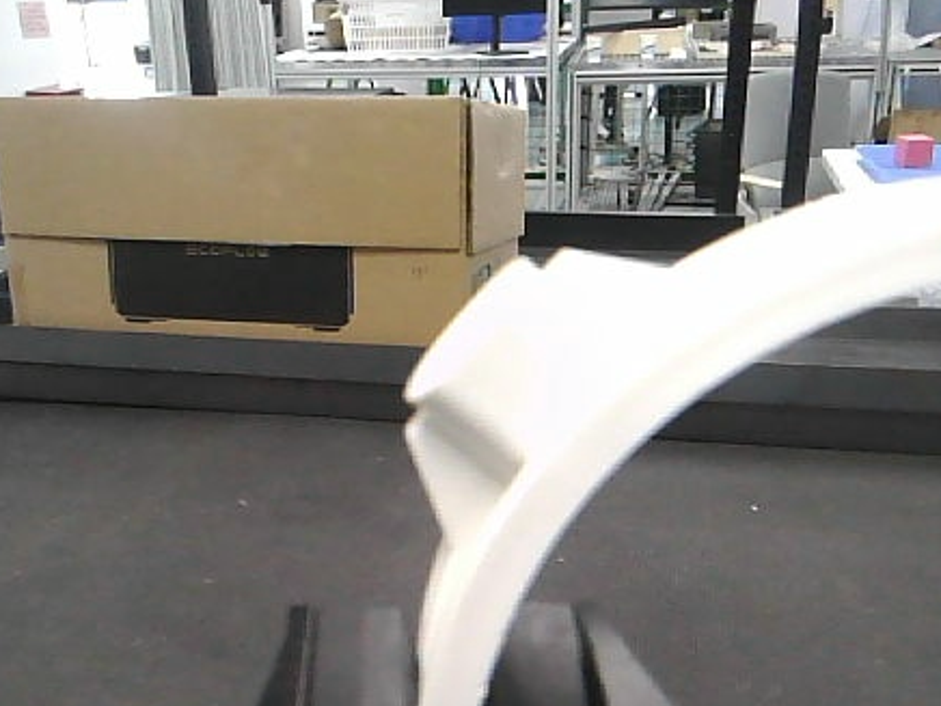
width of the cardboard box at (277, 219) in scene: 22 cm
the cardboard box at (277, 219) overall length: 50 cm
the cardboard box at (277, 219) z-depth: 97 cm
